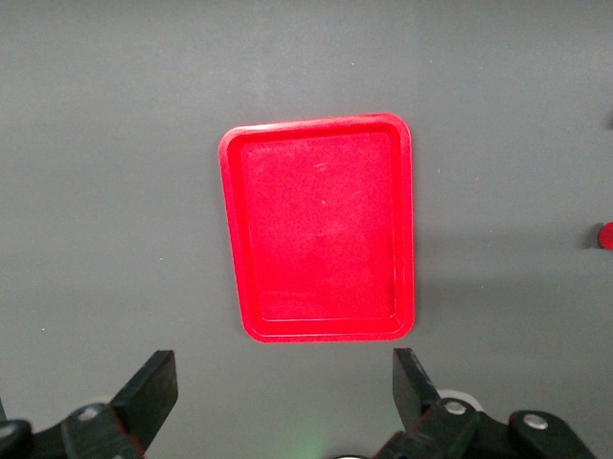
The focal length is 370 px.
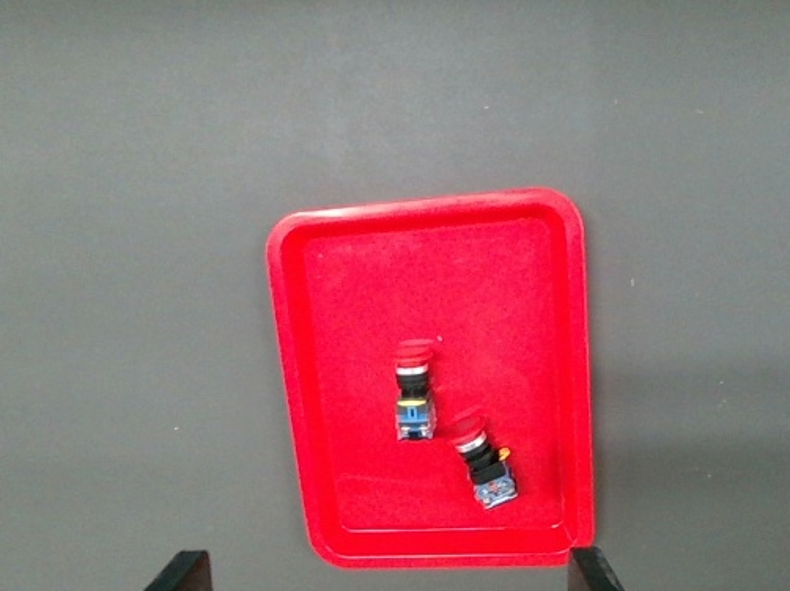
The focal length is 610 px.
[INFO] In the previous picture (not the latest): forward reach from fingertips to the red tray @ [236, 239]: 15.9 inches
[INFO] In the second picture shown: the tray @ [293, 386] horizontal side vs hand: left
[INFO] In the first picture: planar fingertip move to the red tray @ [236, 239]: left: 4.0 inches, up: 0.7 inches
